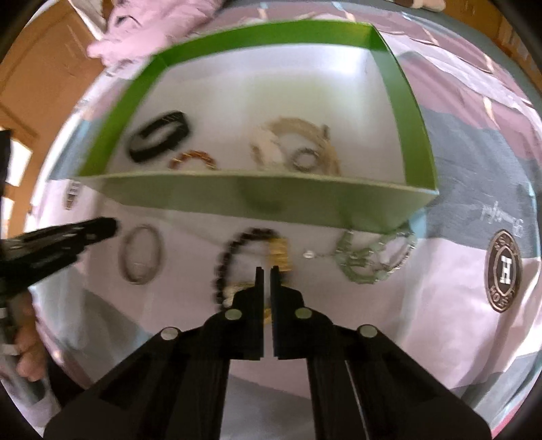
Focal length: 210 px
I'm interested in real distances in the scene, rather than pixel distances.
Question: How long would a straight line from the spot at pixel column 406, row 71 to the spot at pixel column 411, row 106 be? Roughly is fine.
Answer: Approx. 19 centimetres

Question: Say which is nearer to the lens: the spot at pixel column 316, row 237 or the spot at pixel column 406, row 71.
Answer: The spot at pixel column 316, row 237

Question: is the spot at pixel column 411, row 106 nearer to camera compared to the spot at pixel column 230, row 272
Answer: Yep

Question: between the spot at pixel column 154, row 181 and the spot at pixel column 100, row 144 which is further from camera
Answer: The spot at pixel column 100, row 144

